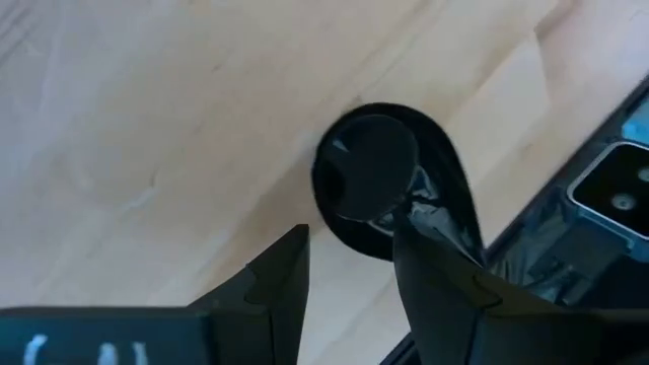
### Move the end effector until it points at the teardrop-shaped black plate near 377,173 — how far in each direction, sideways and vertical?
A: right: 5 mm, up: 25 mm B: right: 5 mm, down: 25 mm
A: right: 5 mm, up: 25 mm

